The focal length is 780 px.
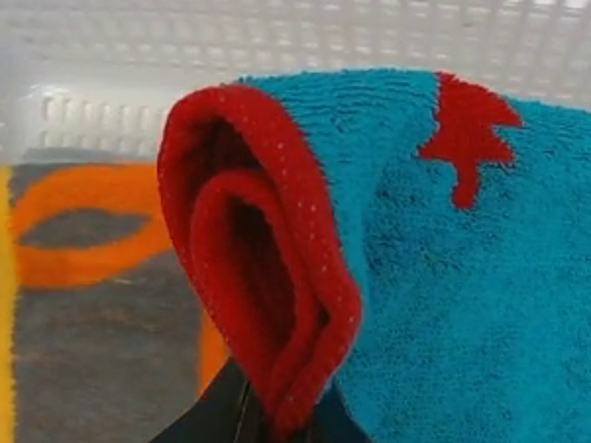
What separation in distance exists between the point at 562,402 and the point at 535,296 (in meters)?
0.025

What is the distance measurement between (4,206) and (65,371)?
7.0 centimetres

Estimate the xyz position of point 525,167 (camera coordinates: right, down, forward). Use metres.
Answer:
(0.051, -0.012, 0.171)

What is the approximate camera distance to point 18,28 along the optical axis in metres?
0.341

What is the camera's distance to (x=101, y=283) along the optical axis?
0.307 metres

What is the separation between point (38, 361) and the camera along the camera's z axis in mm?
310

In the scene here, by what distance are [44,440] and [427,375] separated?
203 millimetres

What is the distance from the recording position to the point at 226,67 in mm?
354

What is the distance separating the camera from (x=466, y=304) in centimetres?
16.6

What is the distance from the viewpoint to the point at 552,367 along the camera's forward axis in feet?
0.563

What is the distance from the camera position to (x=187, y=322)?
30.0cm

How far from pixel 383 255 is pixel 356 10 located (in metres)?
0.159

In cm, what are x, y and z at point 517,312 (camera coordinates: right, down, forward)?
(5.0, 2.0, 17.0)

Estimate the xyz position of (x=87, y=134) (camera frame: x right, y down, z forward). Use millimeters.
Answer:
(-101, -42, 382)

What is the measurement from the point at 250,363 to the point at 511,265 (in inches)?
3.13

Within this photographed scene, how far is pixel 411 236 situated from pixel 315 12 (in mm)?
159

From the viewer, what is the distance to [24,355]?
12.17 inches

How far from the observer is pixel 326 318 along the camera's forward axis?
0.107m
